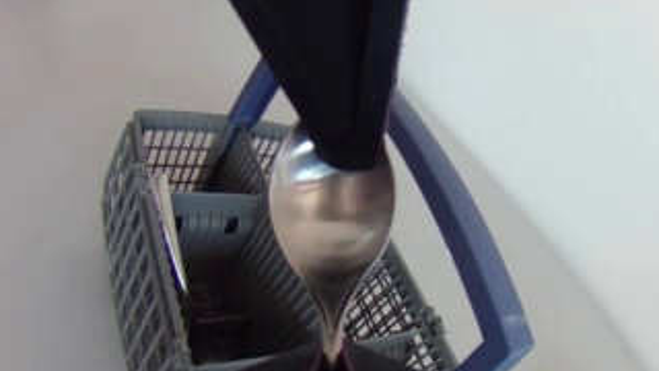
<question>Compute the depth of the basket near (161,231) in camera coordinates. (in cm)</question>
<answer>approximately 22.7 cm</answer>
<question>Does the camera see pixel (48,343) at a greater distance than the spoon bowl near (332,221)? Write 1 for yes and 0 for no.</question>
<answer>1</answer>
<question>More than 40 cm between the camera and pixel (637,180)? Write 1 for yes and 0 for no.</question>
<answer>1</answer>
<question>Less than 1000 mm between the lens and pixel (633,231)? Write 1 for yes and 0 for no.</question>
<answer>1</answer>
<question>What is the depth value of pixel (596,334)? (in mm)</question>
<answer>approximately 592 mm</answer>
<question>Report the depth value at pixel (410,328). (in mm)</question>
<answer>approximately 270 mm</answer>
